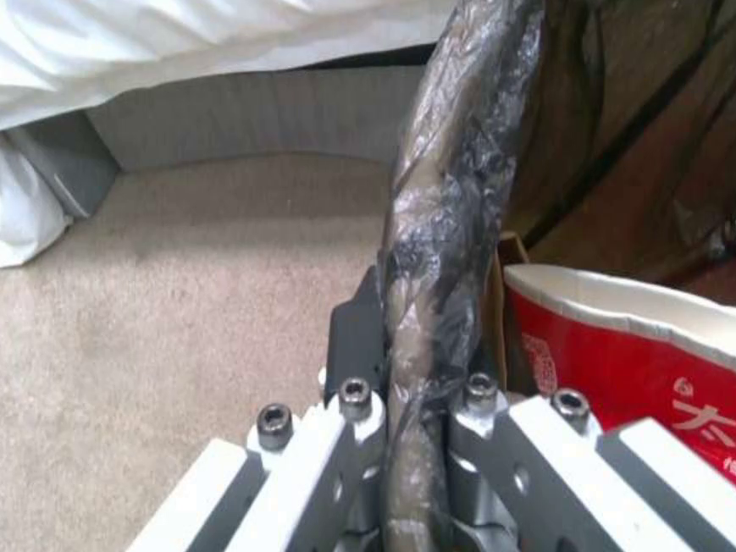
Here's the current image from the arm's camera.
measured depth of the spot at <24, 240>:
705 mm
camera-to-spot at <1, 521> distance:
522 mm
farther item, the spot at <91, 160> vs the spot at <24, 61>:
The spot at <91, 160>
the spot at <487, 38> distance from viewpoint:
113 mm
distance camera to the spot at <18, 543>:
509 mm
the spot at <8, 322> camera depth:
672 mm
